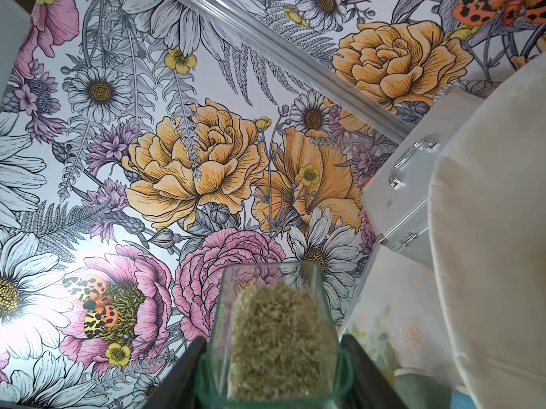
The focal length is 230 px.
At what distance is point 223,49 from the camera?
1.890 ft

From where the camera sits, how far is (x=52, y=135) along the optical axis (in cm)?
51.4

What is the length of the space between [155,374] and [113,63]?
28.68 inches

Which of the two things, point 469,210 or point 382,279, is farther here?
point 382,279

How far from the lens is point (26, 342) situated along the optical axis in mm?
530

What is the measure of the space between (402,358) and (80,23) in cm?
95.6

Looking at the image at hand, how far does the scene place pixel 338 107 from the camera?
2.134ft

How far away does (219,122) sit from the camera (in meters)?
0.58

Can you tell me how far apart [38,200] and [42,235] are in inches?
2.92

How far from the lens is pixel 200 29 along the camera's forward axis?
562 millimetres

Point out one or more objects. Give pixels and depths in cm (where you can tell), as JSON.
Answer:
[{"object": "clear greenish pencil sharpener tray", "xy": [270, 318]}, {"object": "white bag bin", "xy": [519, 248], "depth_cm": 19.9}]

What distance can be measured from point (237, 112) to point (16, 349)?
29.30 inches

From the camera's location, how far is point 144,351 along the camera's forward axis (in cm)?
58.8

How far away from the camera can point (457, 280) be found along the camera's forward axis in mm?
168

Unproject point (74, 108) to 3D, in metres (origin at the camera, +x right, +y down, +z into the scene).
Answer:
(-0.443, -0.198, 0.520)

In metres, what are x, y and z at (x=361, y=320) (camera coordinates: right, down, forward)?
(0.235, 0.288, 0.598)

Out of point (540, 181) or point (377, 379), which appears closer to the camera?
point (377, 379)

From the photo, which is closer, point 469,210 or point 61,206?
point 469,210
